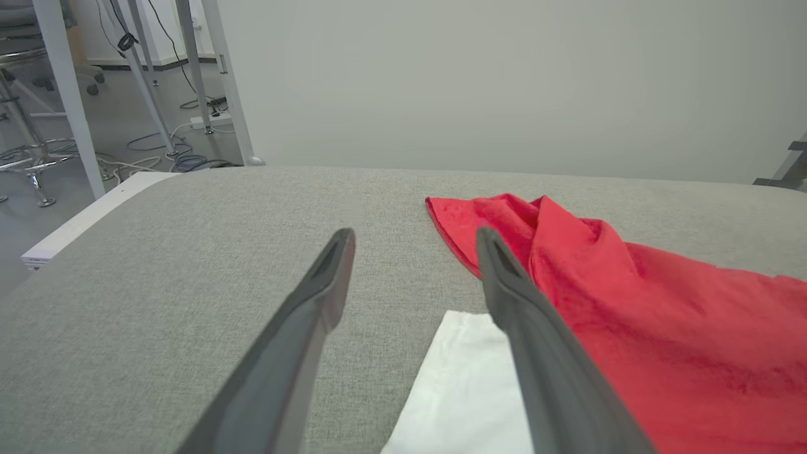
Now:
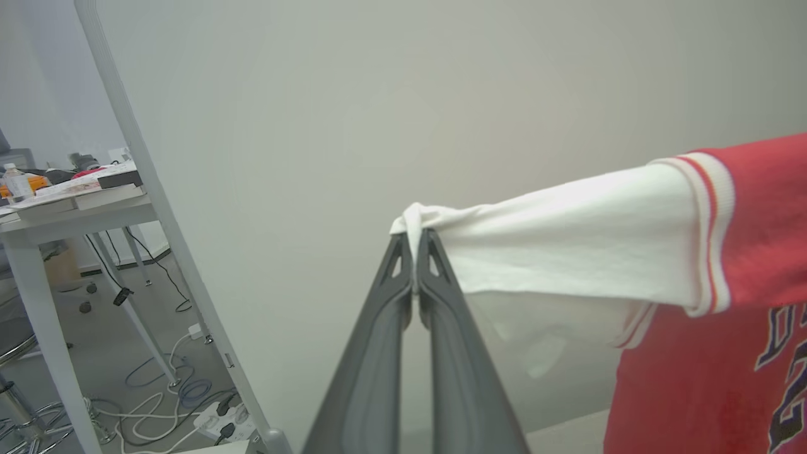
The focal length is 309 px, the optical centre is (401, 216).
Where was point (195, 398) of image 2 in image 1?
[189, 165]
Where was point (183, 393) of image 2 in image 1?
[179, 160]
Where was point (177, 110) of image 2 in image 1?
out of view
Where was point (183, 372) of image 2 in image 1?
[181, 148]
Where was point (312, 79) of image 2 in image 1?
out of view
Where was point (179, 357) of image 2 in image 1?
[178, 138]
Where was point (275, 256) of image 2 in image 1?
out of view
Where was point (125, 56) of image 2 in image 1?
out of view
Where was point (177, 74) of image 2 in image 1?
out of view
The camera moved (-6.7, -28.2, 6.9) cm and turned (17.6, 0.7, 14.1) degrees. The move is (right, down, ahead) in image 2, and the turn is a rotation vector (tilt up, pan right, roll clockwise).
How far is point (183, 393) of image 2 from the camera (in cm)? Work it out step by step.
In image 1: (179, 160)
Lens distortion: too large to triangulate
Depth by eye: about 107.0 cm
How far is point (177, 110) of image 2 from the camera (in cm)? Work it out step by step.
In image 1: out of view, so can't triangulate
Depth by eye: about 40.9 cm
